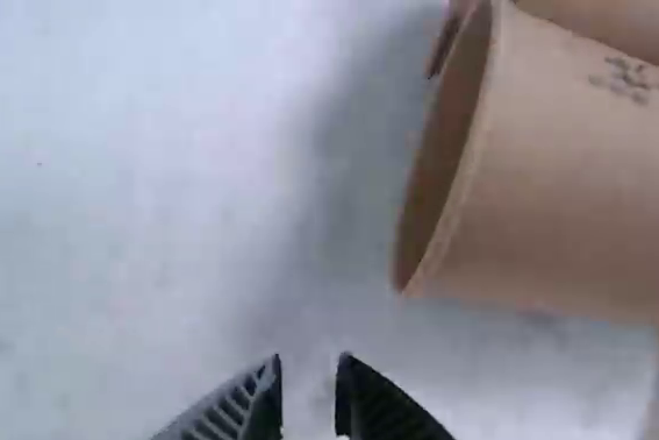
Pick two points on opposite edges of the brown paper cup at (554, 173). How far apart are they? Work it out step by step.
Actual size ≈ 5.4 cm
Edges: (536, 309), (573, 34)
Size in the image = √((573 - 536)² + (309 - 34)²) = 277 px
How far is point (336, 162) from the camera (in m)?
0.15
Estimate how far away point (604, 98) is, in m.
0.09
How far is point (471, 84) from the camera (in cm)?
12.3
